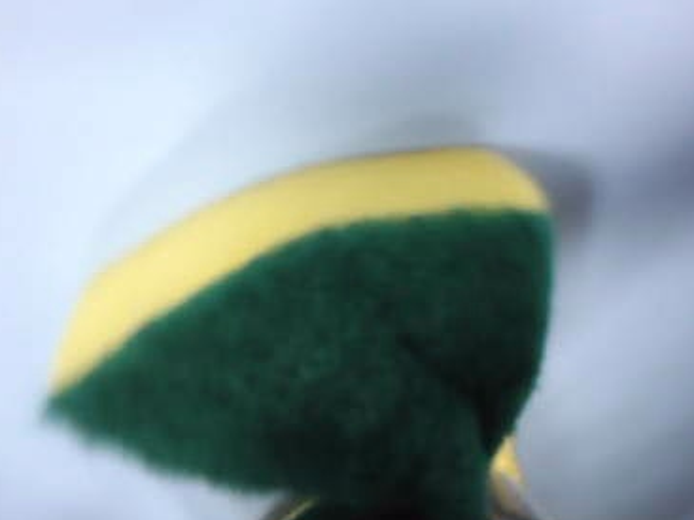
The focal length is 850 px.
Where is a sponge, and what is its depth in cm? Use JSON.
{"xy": [324, 341], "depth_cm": 12.9}
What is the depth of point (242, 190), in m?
0.152
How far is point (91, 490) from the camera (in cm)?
17.0
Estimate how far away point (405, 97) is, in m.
0.151
